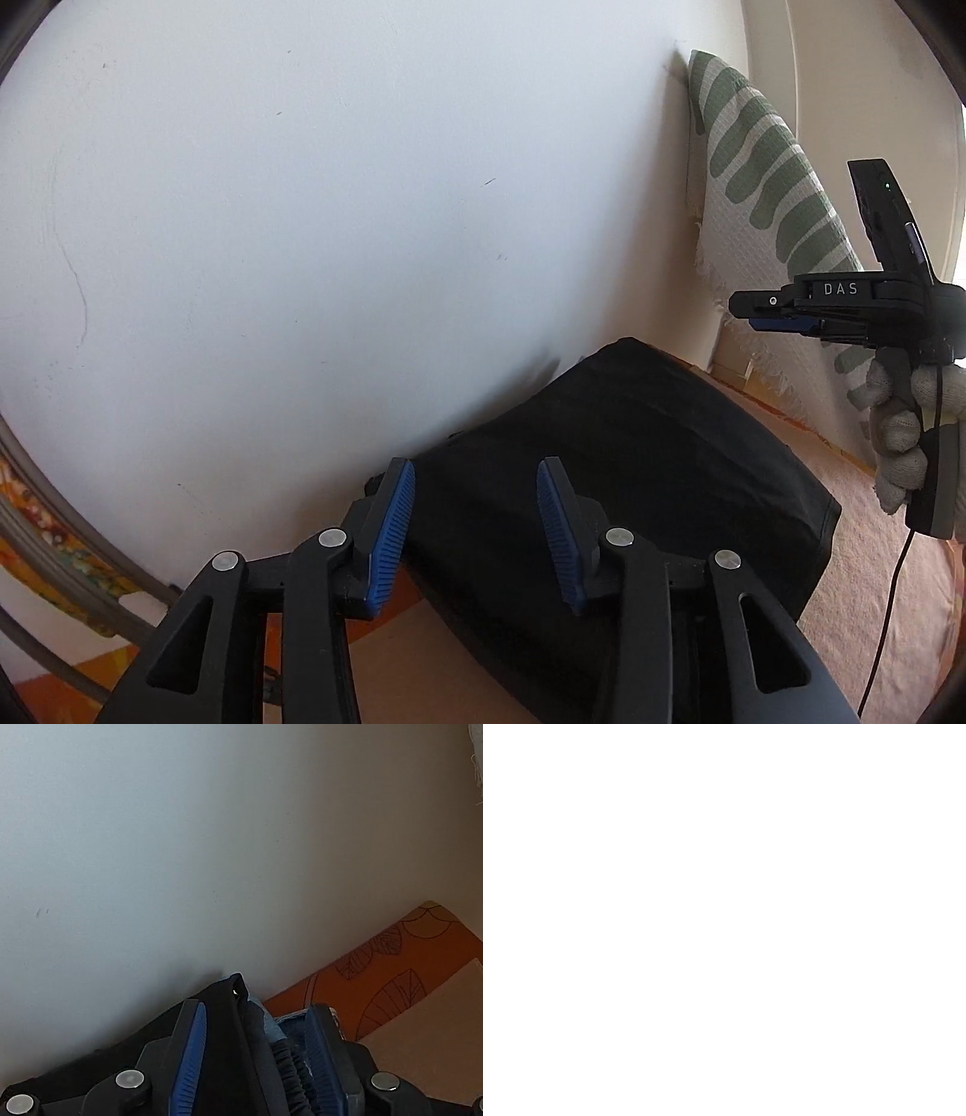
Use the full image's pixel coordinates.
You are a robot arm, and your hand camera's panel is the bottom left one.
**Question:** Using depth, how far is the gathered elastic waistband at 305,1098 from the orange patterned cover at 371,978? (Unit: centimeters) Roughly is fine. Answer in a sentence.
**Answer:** They're about 15 cm apart.

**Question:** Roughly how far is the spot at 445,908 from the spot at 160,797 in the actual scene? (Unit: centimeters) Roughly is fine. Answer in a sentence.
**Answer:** That's roughly 27 cm.

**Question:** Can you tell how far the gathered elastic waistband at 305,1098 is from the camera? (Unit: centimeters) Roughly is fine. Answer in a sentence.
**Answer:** That's 19 cm.

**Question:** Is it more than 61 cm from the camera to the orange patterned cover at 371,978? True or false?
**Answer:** False

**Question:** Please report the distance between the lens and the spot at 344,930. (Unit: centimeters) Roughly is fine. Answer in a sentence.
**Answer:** It's 31 cm away.

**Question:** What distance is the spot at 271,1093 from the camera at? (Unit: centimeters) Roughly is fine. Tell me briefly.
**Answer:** 18 cm or so.

